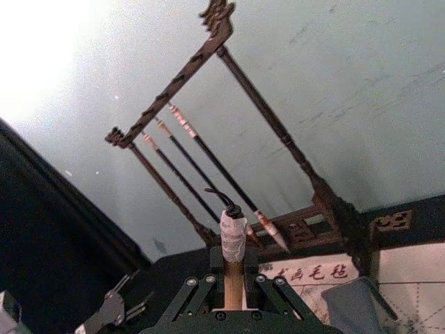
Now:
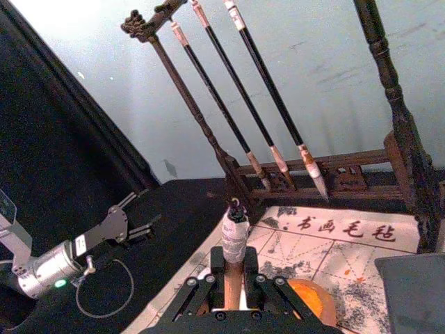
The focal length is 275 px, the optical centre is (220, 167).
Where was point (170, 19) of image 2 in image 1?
[142, 132]
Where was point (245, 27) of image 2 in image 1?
[197, 135]
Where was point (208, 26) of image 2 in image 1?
[171, 135]
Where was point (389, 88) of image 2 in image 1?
[302, 163]
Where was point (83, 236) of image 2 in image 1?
[82, 326]
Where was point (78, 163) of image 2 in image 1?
[69, 255]
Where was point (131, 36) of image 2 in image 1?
[114, 145]
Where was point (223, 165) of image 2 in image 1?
[202, 236]
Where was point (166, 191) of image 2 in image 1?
[157, 268]
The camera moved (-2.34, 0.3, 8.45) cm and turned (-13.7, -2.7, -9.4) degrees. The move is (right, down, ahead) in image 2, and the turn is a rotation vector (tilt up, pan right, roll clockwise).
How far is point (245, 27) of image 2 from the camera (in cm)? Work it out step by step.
Same point in image 1: (197, 135)
Lens distortion: small
Without the rotation = (197, 135) rotated by (13.7, 2.7, 9.4) degrees = (220, 63)
Parallax in y = 63 - 27 = 36 px
Pixels from centre = 63 - 167 = -104 px
Depth = (focal length * move down - pixels from centre * move ahead) / parallax = (275 * 0.3 - (-104) * 8.45) / 36 = (82.5 - (-878.8)) / 36 = 961.3 / 36 = 26.7 cm
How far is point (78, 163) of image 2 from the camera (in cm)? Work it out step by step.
Same point in image 1: (69, 255)
Lens distortion: small
Without the rotation = (69, 255) rotated by (13.7, 2.7, 9.4) degrees = (84, 163)
Parallax in x = 84 - 78 = 6 px, too small to triangulate
Estimated depth ≈ 92.1 cm
